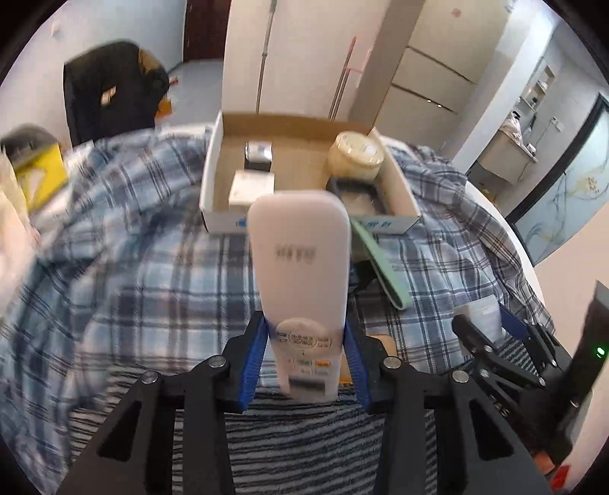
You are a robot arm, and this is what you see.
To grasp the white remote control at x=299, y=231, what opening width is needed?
about 1.5 inches

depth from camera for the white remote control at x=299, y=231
about 3.3 inches

